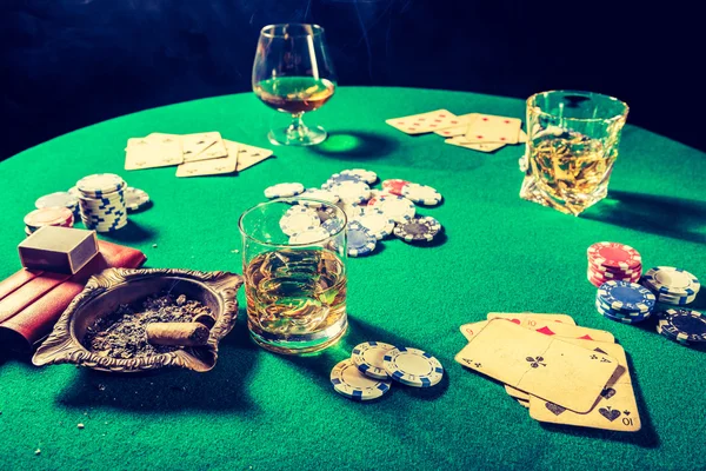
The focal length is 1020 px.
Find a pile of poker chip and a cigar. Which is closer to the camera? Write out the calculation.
Pile of poker chip: at (359, 211), depth ~ 80.8 cm
Cigar: at (177, 333), depth ~ 61.5 cm
Comparison: 61.5 < 80.8
Closer: cigar
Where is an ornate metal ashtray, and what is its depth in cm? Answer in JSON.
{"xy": [131, 292], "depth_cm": 66.8}
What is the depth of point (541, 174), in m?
0.84
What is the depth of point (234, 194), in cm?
86.1
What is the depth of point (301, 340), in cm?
64.1
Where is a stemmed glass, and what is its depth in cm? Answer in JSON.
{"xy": [293, 78], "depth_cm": 95.0}
